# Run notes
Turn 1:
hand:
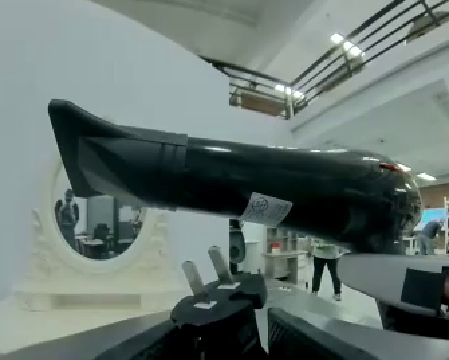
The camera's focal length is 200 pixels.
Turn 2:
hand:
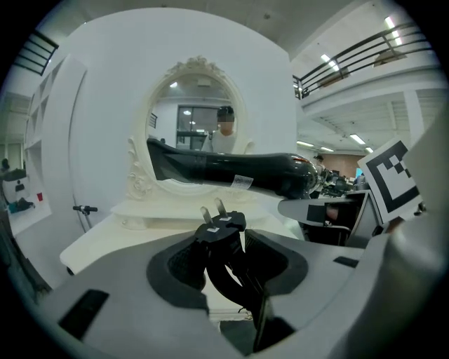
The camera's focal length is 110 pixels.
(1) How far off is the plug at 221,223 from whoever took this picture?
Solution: Approximately 0.10 m.
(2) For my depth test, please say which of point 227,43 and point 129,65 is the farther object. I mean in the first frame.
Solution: Point 227,43.
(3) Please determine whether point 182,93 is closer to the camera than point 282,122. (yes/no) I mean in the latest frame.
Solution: Yes.
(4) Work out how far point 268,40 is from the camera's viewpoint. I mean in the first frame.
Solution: Approximately 4.12 m.
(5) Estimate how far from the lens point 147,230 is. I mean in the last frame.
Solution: Approximately 0.38 m.
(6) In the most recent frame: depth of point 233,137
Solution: Approximately 0.49 m.
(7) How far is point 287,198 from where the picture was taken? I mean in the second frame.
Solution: Approximately 0.16 m.
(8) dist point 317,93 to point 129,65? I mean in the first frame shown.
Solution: Approximately 3.22 m.
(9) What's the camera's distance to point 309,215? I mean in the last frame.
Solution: Approximately 0.11 m.
